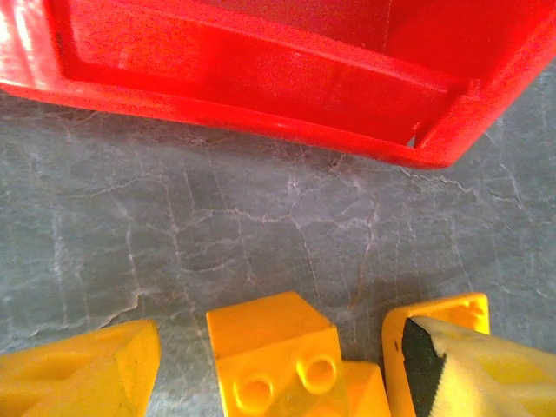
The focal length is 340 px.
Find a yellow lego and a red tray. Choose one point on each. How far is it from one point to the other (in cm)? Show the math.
Yellow lego: at (276, 349), depth ≈ 8.3 cm
Red tray: at (398, 82), depth ≈ 8.3 cm
Difference across the image ≈ 7.2 cm
Depth difference = 8.3 - 8.3 = 0.0 cm
Straight-line distance = √(difference across the image² + depth difference²) = √(7.2² + 0.0²) = 7.2 cm
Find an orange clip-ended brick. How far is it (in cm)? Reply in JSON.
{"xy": [466, 310], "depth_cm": 11.8}
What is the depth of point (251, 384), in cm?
8.0
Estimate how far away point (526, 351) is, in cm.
6.9
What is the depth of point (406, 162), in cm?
10.3
